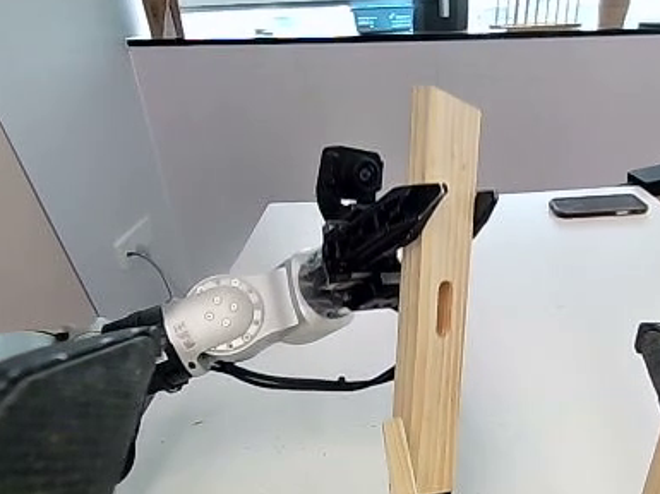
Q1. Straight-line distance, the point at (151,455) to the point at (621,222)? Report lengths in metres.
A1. 0.754 m

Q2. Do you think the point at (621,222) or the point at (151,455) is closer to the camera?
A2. The point at (151,455)

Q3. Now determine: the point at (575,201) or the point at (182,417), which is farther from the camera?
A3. The point at (575,201)

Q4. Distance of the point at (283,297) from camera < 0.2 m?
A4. Nope

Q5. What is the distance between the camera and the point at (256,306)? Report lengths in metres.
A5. 0.375 m

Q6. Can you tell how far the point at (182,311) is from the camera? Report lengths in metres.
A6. 0.380 m

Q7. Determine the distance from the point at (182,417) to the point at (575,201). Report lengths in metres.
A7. 0.727 m

